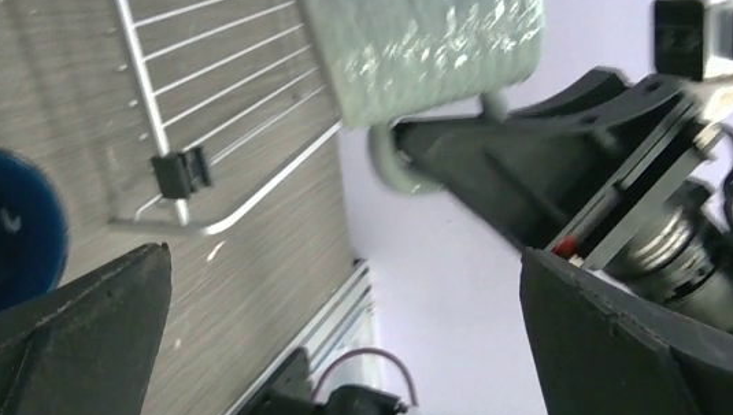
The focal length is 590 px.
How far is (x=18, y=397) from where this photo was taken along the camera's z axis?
82 mm

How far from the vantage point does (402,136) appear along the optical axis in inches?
10.06

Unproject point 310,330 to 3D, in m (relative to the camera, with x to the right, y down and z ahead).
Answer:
(-0.068, 0.149, 0.721)

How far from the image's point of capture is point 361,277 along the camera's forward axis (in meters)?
0.859

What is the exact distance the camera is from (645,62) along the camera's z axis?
2.105 ft

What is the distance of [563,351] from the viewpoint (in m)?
0.121

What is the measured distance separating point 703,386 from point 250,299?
0.556 metres

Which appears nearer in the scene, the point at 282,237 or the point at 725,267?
the point at 725,267

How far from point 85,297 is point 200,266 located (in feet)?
1.424

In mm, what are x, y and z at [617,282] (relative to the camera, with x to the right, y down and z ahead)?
(123, 37, 294)

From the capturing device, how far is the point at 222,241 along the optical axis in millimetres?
552

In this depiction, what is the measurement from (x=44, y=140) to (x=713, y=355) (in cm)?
39.1

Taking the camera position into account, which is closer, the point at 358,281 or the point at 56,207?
the point at 56,207

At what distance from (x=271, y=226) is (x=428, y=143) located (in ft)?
1.322

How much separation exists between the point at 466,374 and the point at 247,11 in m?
0.598

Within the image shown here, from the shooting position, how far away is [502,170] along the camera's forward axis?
26.0cm

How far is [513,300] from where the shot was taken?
2.654 ft

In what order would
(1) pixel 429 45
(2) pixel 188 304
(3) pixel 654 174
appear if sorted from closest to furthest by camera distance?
(1) pixel 429 45 → (3) pixel 654 174 → (2) pixel 188 304

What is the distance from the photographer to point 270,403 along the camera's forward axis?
61.0 centimetres

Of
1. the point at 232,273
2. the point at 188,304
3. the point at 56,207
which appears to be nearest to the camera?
the point at 56,207

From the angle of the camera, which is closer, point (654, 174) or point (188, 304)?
point (654, 174)

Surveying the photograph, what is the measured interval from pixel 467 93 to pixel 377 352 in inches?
27.85

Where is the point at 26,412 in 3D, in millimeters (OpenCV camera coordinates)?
(-49, 30, 84)
